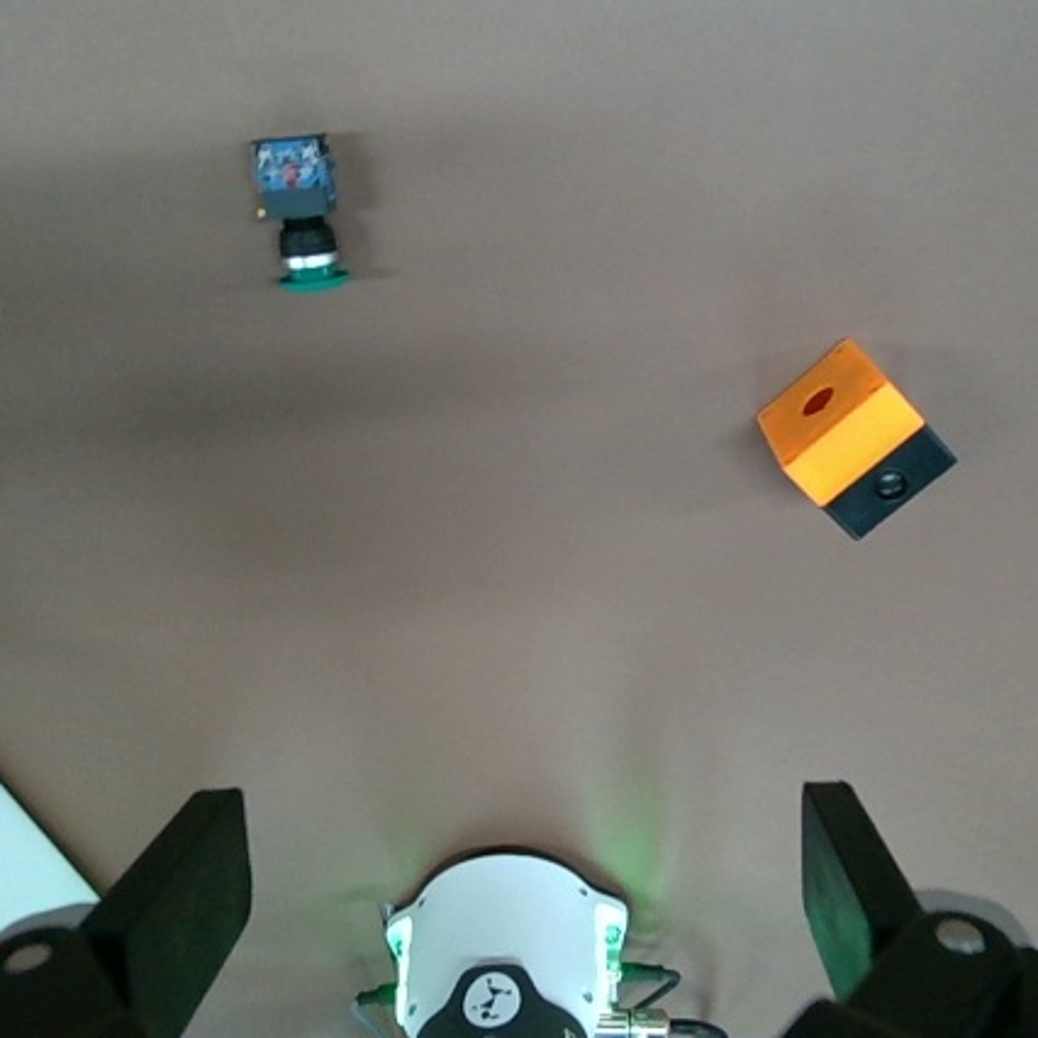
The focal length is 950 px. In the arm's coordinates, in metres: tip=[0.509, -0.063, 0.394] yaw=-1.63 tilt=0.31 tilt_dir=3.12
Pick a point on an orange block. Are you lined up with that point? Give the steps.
Orange block: at (839, 417)
Going straight down, the gripper lands at: (551, 267)
Gap right in the picture: about 0.152 m
Gap up in the picture: about -0.067 m
Picture right, in the arm's axes = (cos(yaw), sin(yaw)) = (cos(-1.63), sin(-1.63)) = (-0.059, -0.998)
Picture up, in the arm's axes = (-sin(yaw), cos(yaw)) = (0.998, -0.059)
Move = gap right * picture right + gap up * picture up = 0.152 * (-0.059, -0.998) + (-0.067) * (0.998, -0.059) = (-0.076, -0.148) m
Target = tip + move = (0.509, -0.063) + (-0.076, -0.148) = (0.433, -0.211) m
Length of the move = sqrt((-0.076)^2 + (-0.148)^2) = 0.166 m
Lined up (within 0.02 m)? 0.166 >= 0.02, so no
